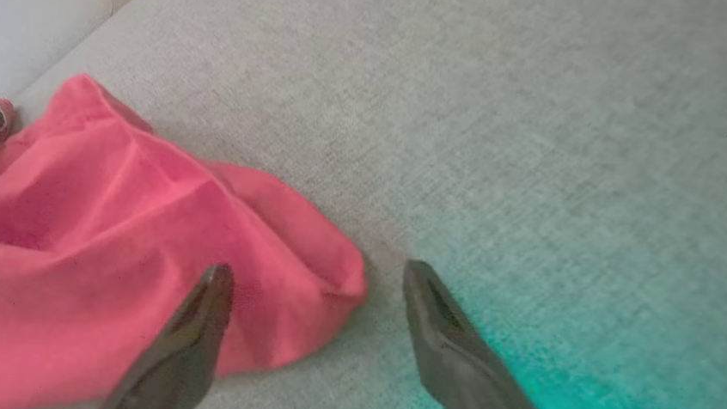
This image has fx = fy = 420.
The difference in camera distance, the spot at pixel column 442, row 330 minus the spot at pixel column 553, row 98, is -34 mm.
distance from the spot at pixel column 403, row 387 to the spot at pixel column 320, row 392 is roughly 19 mm
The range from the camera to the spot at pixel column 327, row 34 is 167 mm.
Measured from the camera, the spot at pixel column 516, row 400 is 69 mm away.
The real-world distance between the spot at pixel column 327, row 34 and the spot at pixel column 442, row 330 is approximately 125 mm.
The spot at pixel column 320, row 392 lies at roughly 95 mm from the camera.
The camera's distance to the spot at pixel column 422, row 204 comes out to 113 mm.
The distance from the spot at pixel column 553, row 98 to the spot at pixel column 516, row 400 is 80 mm.
